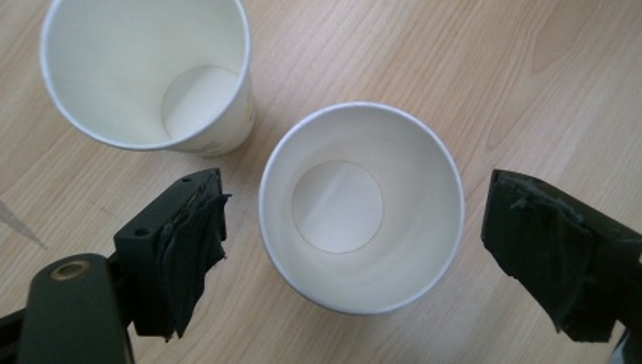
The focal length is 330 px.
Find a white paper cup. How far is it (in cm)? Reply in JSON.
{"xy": [146, 58], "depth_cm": 16.0}
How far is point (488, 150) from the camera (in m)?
0.198
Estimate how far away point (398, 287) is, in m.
0.116
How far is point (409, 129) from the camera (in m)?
0.129
